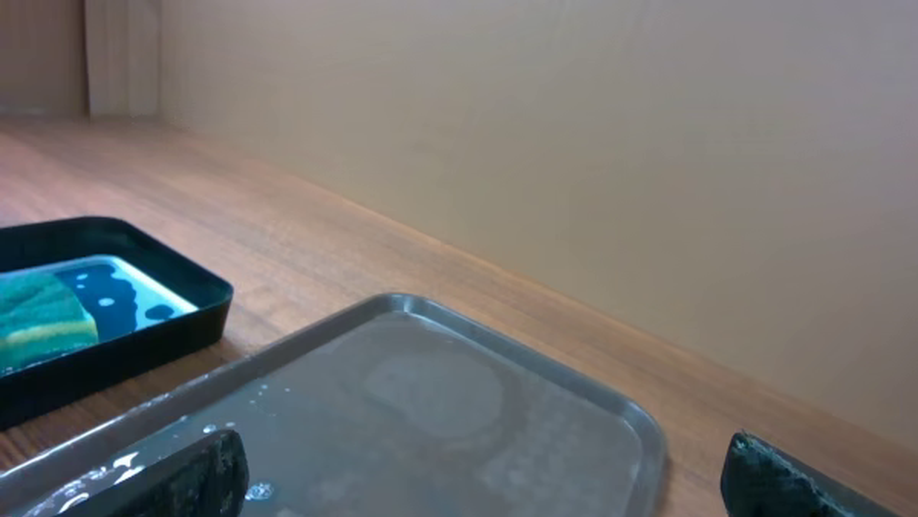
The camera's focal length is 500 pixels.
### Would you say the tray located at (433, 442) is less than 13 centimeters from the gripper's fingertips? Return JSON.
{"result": false}

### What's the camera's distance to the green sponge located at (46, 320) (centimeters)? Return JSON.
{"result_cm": 33.1}

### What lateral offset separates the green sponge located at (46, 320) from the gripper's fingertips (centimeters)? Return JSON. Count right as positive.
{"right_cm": -29.7}

